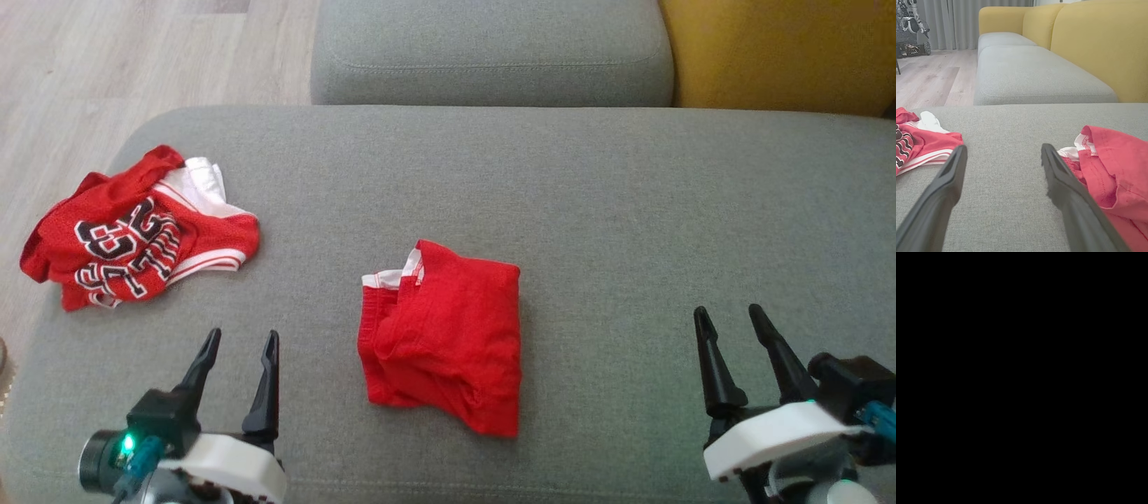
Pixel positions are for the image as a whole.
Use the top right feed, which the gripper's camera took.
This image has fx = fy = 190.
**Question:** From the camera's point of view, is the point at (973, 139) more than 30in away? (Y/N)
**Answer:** N.

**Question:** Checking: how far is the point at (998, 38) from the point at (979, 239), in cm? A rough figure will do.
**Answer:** Approximately 214cm.

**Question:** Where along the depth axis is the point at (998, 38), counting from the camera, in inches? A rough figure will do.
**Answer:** 80in, roughly.

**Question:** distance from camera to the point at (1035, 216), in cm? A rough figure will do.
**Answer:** The depth is 23cm.

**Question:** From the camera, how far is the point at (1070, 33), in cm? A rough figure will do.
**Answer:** Approximately 128cm.

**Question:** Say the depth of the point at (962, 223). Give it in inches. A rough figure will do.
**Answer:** Approximately 8in.

